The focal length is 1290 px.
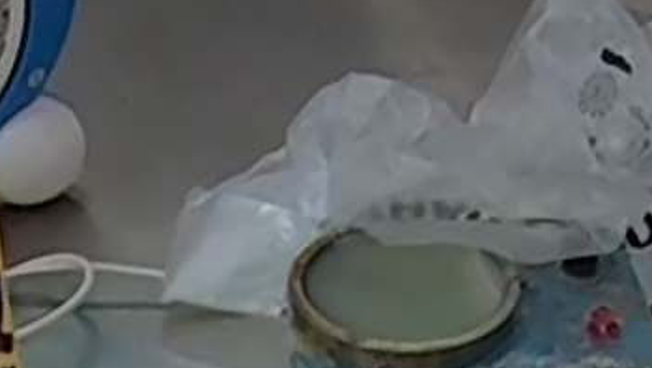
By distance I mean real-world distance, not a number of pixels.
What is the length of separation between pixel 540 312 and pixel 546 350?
25 millimetres

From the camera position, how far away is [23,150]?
0.670m

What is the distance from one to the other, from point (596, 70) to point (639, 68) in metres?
0.022

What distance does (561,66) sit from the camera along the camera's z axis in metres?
0.651

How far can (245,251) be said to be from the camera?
58.6cm

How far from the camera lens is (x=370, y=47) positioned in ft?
3.110

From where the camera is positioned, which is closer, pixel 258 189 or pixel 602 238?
pixel 602 238

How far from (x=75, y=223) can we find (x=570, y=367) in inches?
12.33

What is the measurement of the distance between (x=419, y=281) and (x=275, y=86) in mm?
446

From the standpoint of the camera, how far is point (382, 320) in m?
0.549

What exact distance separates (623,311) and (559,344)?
0.037 meters

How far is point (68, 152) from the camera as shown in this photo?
67.2cm

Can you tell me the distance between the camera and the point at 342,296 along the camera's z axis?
1.826 ft

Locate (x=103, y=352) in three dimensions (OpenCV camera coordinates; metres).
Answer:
(-0.099, 0.075, 0.588)

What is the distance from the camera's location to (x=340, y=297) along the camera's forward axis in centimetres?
55.7

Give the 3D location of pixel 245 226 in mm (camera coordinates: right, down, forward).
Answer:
(-36, 20, 595)

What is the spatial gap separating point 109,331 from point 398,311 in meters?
0.138

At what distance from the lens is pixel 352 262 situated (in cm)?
55.5

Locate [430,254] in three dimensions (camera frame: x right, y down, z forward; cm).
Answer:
(4.4, 3.0, 53.7)

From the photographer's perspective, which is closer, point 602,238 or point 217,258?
point 602,238
